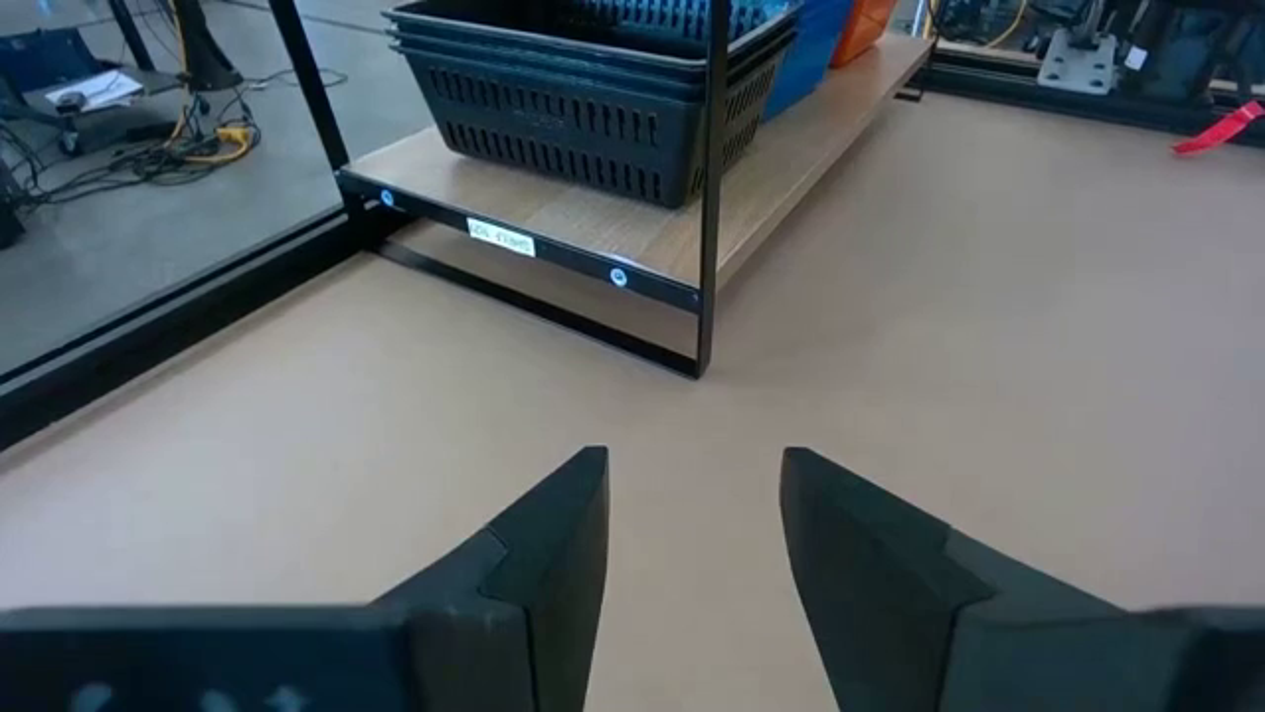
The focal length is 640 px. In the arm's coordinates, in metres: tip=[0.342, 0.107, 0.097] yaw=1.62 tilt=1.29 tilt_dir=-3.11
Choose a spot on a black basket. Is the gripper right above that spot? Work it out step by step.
Black basket: at (586, 119)
Going straight down, the gripper lands: below the image
Error right in the image ≈ -0.032 m
Error up in the image ≈ 0.197 m
Image right, in the arm's axes = (cos(yaw), sin(yaw)) = (cos(1.62), sin(1.62)) = (-0.049, 0.999)
Image up, in the arm's axes = (-sin(yaw), cos(yaw)) = (-0.999, -0.049)
Move = error right · image right + error up · image up = -0.032 · (-0.049, 0.999) + 0.197 · (-0.999, -0.049) = (-0.195, -0.042) m
Goal = tip + move = (0.342, 0.107) + (-0.195, -0.042) = (0.147, 0.065) m
Length of the move = √((-0.195)² + (-0.042)²) = 0.199 m
Lined up (within 0.02 m)? 0.199 ≥ 0.02, so no
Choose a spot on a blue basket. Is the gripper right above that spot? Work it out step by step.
Blue basket: at (819, 40)
Going straight down, the gripper lands: below the image
Error right in the image ≈ 0.101 m
Error up in the image ≈ 0.356 m
Image right, in the arm's axes = (cos(yaw), sin(yaw)) = (cos(1.62), sin(1.62)) = (-0.049, 0.999)
Image up, in the arm's axes = (-sin(yaw), cos(yaw)) = (-0.999, -0.049)
Move = error right · image right + error up · image up = 0.101 · (-0.049, 0.999) + 0.356 · (-0.999, -0.049) = (-0.361, 0.083) m
Goal = tip + move = (0.342, 0.107) + (-0.361, 0.083) = (-0.019, 0.190) m
Length of the move = √((-0.361)² + 0.083²) = 0.370 m
Lined up (within 0.02 m)? 0.370 ≥ 0.02, so no
